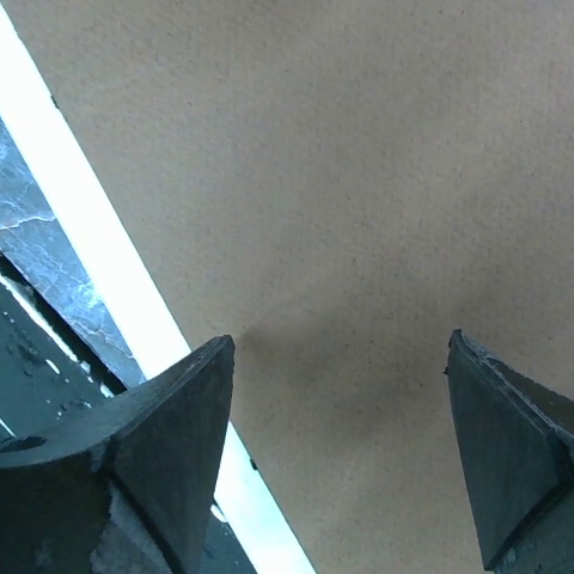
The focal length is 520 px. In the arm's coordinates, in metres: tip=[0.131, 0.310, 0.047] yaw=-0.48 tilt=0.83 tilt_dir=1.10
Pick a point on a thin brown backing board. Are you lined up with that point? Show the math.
Thin brown backing board: at (547, 173)
Where the gripper would land, going straight down: (341, 339)
Gap right in the image ≈ 0.065 m
Gap up in the image ≈ 0.052 m
Image right, in the arm's axes = (cos(yaw), sin(yaw)) = (cos(-0.48), sin(-0.48)) = (0.887, -0.462)
Image up, in the arm's axes = (-sin(yaw), cos(yaw)) = (0.462, 0.887)
Move = gap right · image right + gap up · image up = 0.065 · (0.887, -0.462) + 0.052 · (0.462, 0.887) = (0.082, 0.016) m
New position = tip + move = (0.131, 0.310) + (0.082, 0.016) = (0.213, 0.326) m
Length of the move = √(0.082² + 0.016²) = 0.084 m
Lined up (within 0.02 m)? 0.084 ≥ 0.02, so no
